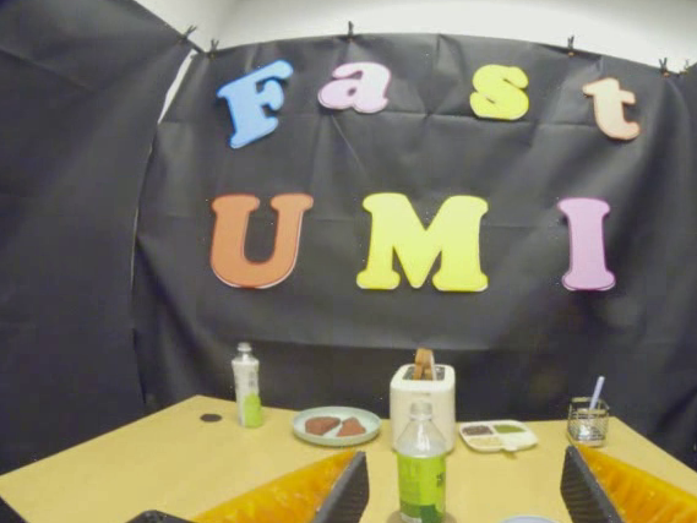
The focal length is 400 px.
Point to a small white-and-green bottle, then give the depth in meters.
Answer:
(246, 385), 0.811 meters

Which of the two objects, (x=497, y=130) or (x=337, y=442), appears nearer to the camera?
(x=337, y=442)

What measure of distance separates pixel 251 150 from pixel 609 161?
110.3 centimetres

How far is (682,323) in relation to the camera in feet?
2.684

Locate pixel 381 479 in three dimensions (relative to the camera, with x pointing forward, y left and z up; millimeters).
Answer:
(566, -30, -413)

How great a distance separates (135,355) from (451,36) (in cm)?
155.6

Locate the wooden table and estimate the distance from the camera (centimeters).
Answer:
(157, 469), 51.6 centimeters

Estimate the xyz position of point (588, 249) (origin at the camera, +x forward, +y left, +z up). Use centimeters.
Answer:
(93.6, -64.7, 5.0)

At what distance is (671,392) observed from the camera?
79.6 cm

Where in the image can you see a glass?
(588, 420)

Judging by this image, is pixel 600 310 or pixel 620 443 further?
pixel 600 310

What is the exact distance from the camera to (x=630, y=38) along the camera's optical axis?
998 mm

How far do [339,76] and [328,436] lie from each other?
3.936ft

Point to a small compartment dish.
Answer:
(497, 436)

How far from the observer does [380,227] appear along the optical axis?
1069mm

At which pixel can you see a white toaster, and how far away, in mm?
[426,390], 689 mm

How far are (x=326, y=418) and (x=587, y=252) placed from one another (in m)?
0.843

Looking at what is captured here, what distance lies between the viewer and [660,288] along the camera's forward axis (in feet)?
2.852

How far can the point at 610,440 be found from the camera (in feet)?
2.038

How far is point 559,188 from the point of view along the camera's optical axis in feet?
3.266

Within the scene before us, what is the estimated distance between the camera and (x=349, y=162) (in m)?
1.131

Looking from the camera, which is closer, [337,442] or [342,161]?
[337,442]

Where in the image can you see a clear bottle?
(421,469)
